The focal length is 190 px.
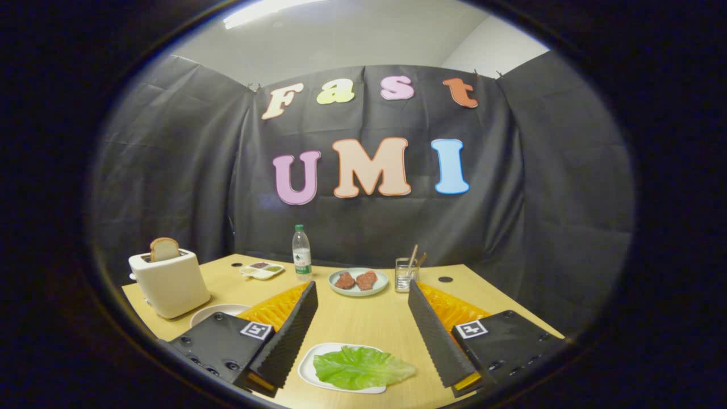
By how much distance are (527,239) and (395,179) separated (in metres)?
0.807

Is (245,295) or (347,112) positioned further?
(347,112)

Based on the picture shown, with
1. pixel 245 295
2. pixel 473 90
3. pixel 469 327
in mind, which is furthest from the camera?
pixel 473 90

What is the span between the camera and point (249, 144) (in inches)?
37.51

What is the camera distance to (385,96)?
857mm

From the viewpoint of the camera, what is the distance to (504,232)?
0.775 meters

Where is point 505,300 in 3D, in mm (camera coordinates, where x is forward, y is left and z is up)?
(376, -398, -298)

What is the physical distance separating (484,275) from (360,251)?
67.7 cm

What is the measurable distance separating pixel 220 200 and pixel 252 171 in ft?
0.945

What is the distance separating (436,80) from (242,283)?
1.534 m

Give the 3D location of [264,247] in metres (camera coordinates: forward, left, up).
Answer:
(0.963, 0.624, -0.242)

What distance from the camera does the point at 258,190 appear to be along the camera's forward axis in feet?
3.156

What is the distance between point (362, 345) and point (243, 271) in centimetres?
59.5

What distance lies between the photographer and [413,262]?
23.71 inches

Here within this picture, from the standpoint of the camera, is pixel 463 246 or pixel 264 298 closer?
pixel 264 298

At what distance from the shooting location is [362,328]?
353 mm

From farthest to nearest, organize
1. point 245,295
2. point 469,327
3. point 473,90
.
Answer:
point 473,90 → point 245,295 → point 469,327

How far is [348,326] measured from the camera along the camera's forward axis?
1.172 feet

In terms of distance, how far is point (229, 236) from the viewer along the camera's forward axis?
0.910 meters

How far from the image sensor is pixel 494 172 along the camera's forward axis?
771 mm

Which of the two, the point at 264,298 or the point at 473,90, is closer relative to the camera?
the point at 264,298

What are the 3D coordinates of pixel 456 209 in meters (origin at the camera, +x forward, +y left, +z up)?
(0.832, -0.422, 0.014)

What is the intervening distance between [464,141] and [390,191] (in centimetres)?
50.4
